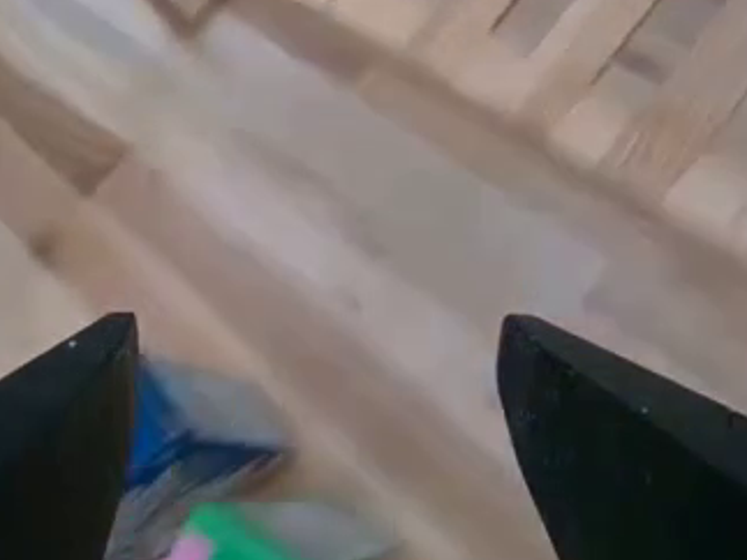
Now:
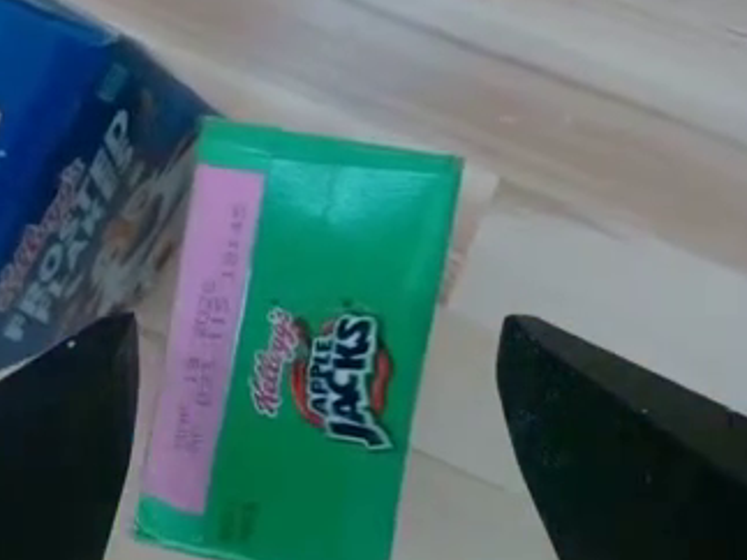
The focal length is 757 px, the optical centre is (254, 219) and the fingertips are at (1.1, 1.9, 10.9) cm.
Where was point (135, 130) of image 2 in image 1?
[187, 466]
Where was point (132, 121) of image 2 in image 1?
[188, 462]
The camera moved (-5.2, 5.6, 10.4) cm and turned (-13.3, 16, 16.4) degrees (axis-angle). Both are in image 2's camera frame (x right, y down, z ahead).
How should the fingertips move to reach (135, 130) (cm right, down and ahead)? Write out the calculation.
Same point in image 1: (187, 466)
Lens distortion: small
Corrected for the turn = (187, 466) rotated by (13.3, -16, -16.4) degrees = (24, 330)
Disparity in y = 330 - 130 = 200 px
Pixels from centre = 330 - 219 = 111 px
Depth = (focal length × move down - pixels from centre × move ahead) / disparity = (757 × 5.6 - 111 × 10.4) / 200 = (4239.2 - 1154.4) / 200 = 3084.8 / 200 = 15.4 cm
Right of the camera = (x - centre x) × depth / focal length = (135 - 254) × 15.4 / 757 = -2.4 cm
Down from the camera = (y - centre y) × depth / focal length = (130 - 219) × 15.4 / 757 = -1.8 cm
From the fingertips = (right, down, depth) - fingertips = (-2.4, -1.8, 15.4) - (1.1, 1.9, 10.9) = (-3.5, -3.7, 4.5) cm
Would the fingertips close on that exact spot? no
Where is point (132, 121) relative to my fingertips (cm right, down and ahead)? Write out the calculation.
Same point in image 1: (188, 462)
Lens distortion: small
Corrected for the turn = (188, 462) rotated by (13.3, -16, -16.4) degrees = (24, 326)
Disparity in y = 326 - 121 = 205 px
Pixels from centre = 326 - 219 = 107 px
Depth = (focal length × move down - pixels from centre × move ahead) / disparity = (757 × 5.6 - 107 × 10.4) / 205 = (4239.2 - 1112.8) / 205 = 3126.4 / 205 = 15.3 cm
Right of the camera = (x - centre x) × depth / focal length = (132 - 254) × 15.3 / 757 = -2.5 cm
Down from the camera = (y - centre y) × depth / focal length = (121 - 219) × 15.3 / 757 = -2.0 cm
From the fingertips = (right, down, depth) - fingertips = (-2.5, -2.0, 15.3) - (1.1, 1.9, 10.9) = (-3.6, -3.9, 4.4) cm
Would the fingertips close on that exact spot? no
